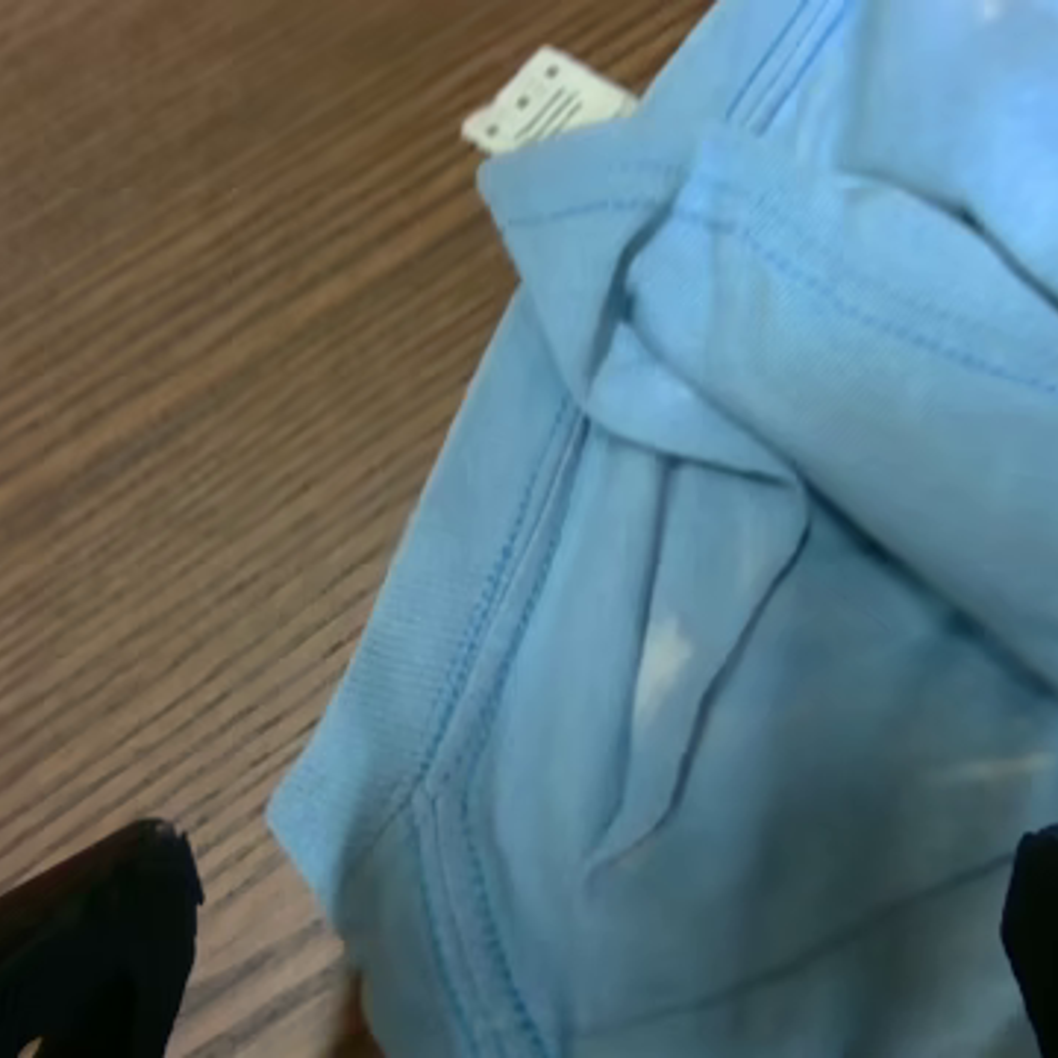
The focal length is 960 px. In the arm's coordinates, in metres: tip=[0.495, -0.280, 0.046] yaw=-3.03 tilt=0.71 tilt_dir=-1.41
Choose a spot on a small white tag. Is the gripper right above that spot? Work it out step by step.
Small white tag: pixel (559, 98)
Where the gripper would land: (613, 851)
Error right in the picture: about -0.011 m
Error up in the picture: about 0.135 m
Picture right, in the arm's axes = (cos(yaw), sin(yaw)) = (cos(-3.03), sin(-3.03)) = (-0.994, -0.111)
Picture up, in the arm's axes = (-sin(yaw), cos(yaw)) = (0.111, -0.994)
Move = error right * picture right + error up * picture up = -0.011 * (-0.994, -0.111) + 0.135 * (0.111, -0.994) = (0.026, -0.133) m
Goal = tip + move = (0.495, -0.280) + (0.026, -0.133) = (0.521, -0.413) m
Distance to move = sqrt(0.026^2 + (-0.133)^2) = 0.136 m
Lined up (within 0.02 m)? 0.136 >= 0.02, so no
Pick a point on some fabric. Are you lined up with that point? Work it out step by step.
Fabric: pixel (983, 515)
Where the gripper would land: (613, 851)
Error right in the picture: about 0.055 m
Error up in the picture: about 0.048 m
Picture right, in the arm's axes = (cos(yaw), sin(yaw)) = (cos(-3.03), sin(-3.03)) = (-0.994, -0.111)
Picture up, in the arm's axes = (-sin(yaw), cos(yaw)) = (0.111, -0.994)
Move = error right * picture right + error up * picture up = 0.055 * (-0.994, -0.111) + 0.048 * (0.111, -0.994) = (-0.049, -0.054) m
Goal = tip + move = (0.495, -0.280) + (-0.049, -0.054) = (0.446, -0.334) m
Distance to move = sqrt((-0.049)^2 + (-0.054)^2) = 0.073 m
Lined up (within 0.02 m)? 0.073 >= 0.02, so no
